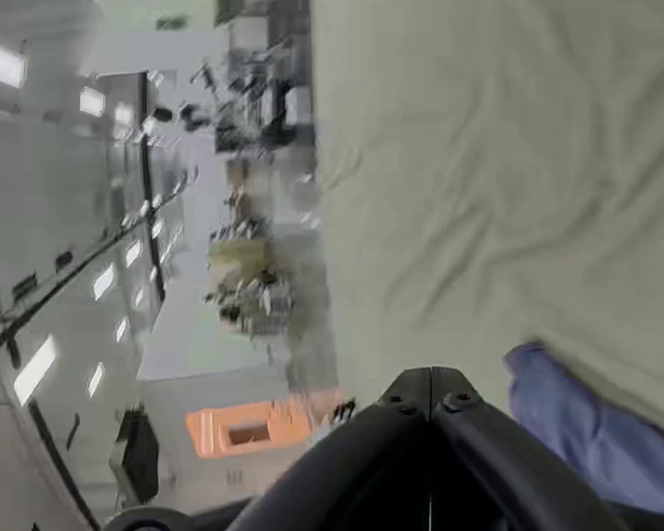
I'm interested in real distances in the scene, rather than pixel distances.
The distance of point [654, 375] from point [359, 9] is about 66.7 centimeters.
Relative to point [505, 212], point [216, 134] is further back by 383.7 centimeters.
Seen from the camera, of point [359, 9] and point [286, 14] the further one is point [286, 14].
The distance between the lens and point [353, 136] is 74.7 centimeters.
Point [591, 35] appears at a camera distance of 20.5 centimeters.
The distance between the lens and point [654, 375] is 22.1 centimeters.
The distance from point [216, 134] to point [286, 14] is 145.5 centimeters.
